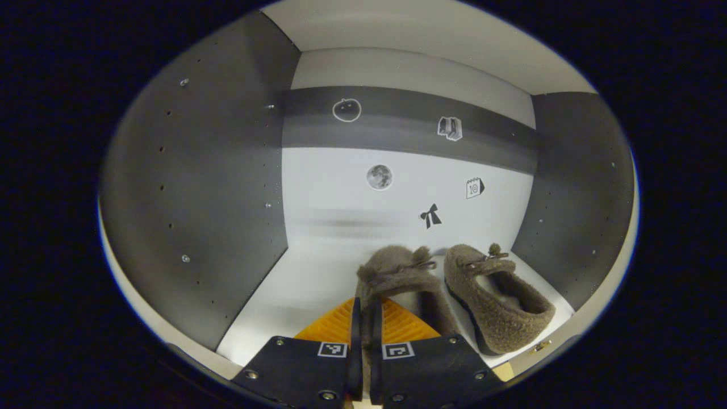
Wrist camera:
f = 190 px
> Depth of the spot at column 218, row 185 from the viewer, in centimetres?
~13.1cm
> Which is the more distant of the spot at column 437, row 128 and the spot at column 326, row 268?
the spot at column 326, row 268
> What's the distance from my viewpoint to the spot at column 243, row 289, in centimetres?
~17.0cm
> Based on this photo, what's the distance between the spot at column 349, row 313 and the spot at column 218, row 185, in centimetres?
~17.1cm
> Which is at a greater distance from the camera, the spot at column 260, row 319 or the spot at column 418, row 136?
the spot at column 418, row 136
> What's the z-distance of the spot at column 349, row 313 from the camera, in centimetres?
~10.9cm
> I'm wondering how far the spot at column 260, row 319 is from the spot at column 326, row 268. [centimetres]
~15.1cm
